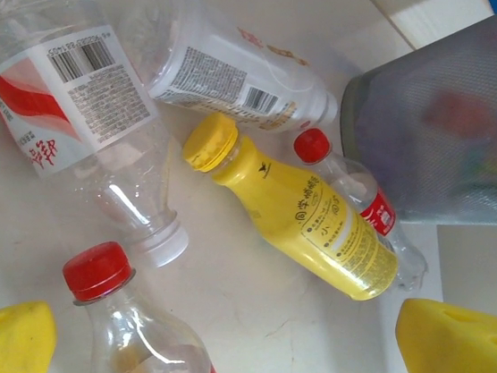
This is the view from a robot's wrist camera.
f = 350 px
**Question:** What lateral offset separates the red cap near (x=100, y=268) from the gripper's fingertips? Measure in inches.
**Answer:** 2.3 left

**Question:** The yellow bottle near (x=297, y=212): left or right of the hand?
**Answer:** right

**Question:** What is the forward (approach-axis) distance from the jaw tips to the red label near (x=381, y=215)? Measure in inches.
**Answer:** 8.9

**Question:** left/right + up/down from the gripper axis to the white label near (x=67, y=98)
Measure in inches.
**Answer:** 2.6 left, 1.6 up

**Question:** how far ahead of the gripper tips is the red cap near (x=100, y=268) along its axis
Measure in inches.
**Answer:** 2.4

**Question:** Is the gripper going to be short of the white label near (x=67, y=98) even after moving 4.9 in in the direction it points?
**Answer:** nope

**Question:** Would the gripper have to move left or right to meet the red label near (x=381, y=215)?
**Answer:** right

